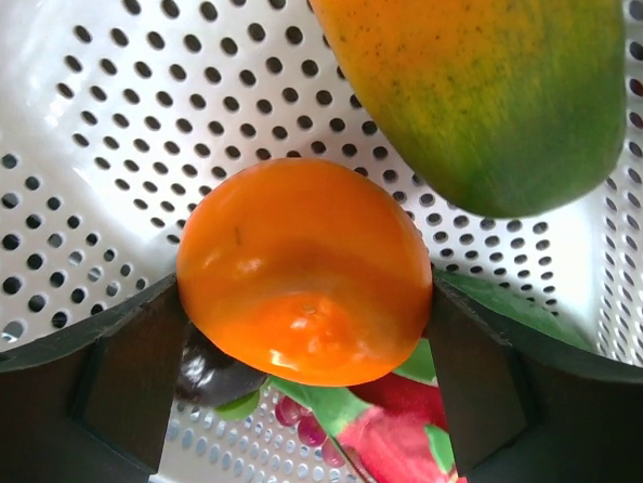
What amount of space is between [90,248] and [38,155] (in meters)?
0.043

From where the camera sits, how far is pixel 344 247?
112 mm

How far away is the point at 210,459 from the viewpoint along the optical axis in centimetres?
22.9

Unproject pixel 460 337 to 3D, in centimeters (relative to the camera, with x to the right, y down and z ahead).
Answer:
(3.7, 2.6, 11.3)

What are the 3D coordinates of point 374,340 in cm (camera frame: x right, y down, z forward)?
(1.5, 2.8, 11.9)

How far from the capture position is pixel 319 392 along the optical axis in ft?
0.646

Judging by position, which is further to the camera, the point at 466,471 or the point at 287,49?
the point at 287,49

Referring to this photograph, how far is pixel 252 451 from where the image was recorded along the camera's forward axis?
261mm

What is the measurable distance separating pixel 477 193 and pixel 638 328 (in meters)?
0.128

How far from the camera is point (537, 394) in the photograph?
7.5 centimetres

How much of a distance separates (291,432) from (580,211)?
0.723ft

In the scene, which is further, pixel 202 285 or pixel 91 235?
pixel 91 235

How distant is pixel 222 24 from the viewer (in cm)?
13.5

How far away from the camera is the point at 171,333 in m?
0.124

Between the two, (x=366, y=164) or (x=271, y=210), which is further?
(x=366, y=164)

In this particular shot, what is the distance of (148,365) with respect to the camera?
10.8 cm

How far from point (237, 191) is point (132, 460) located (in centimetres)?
7.2

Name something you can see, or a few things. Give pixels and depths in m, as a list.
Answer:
- orange-green fruit (488, 83): 0.086 m
- basket (78, 138): 0.165 m
- orange round fruit (305, 269): 0.110 m
